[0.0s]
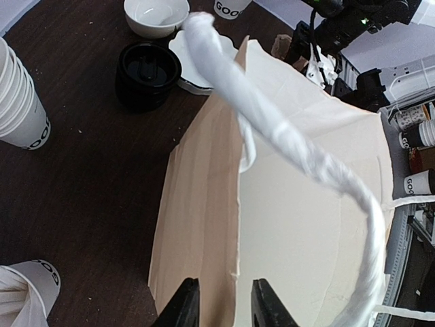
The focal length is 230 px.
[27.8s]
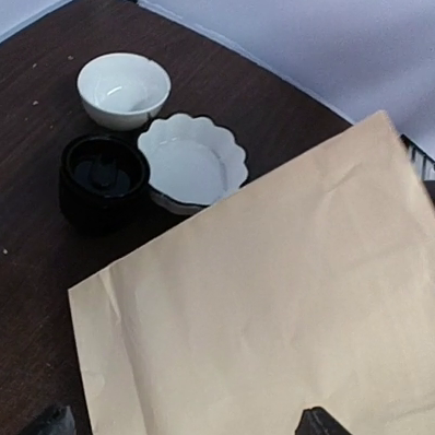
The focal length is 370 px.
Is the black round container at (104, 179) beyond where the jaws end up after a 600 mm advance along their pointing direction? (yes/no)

No

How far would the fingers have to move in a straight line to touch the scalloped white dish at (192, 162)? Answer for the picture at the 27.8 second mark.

398 mm

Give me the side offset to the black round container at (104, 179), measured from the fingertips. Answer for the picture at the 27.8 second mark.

Left: 82 mm

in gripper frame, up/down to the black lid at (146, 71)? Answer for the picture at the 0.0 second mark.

Up: 93 mm

